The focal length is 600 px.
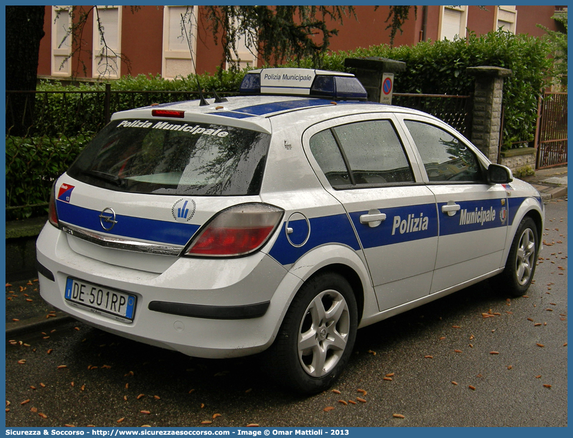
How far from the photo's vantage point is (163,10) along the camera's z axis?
71.8ft

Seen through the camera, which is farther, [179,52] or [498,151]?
[179,52]

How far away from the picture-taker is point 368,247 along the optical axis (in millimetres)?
3750

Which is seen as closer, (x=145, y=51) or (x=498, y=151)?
(x=498, y=151)

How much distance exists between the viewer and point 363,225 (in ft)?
12.2

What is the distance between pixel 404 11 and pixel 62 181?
18.3ft

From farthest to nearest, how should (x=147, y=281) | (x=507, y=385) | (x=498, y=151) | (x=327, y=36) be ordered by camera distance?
(x=498, y=151) → (x=327, y=36) → (x=507, y=385) → (x=147, y=281)

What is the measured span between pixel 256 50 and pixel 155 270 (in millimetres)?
5688

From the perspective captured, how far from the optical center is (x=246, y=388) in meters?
3.61

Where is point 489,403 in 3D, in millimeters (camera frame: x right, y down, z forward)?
(1198, 1088, 3559)

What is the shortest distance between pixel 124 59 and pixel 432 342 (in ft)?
25.4

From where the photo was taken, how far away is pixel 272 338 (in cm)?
321

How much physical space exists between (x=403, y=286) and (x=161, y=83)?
1119 centimetres

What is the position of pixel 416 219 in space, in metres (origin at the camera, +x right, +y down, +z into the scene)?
(0.89, 0.01, 4.12)

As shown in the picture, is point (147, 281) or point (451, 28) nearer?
point (147, 281)

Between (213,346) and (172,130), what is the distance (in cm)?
128

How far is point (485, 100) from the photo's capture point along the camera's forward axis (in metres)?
11.8

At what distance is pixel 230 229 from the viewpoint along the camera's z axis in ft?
10.1

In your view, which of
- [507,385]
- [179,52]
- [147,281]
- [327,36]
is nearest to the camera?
[147,281]

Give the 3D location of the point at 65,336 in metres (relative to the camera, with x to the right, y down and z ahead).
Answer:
(-1.61, 0.85, 4.38)

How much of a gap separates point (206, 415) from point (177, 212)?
1.13 metres

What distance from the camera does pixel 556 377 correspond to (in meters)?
3.97

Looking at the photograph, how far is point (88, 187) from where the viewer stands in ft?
11.6
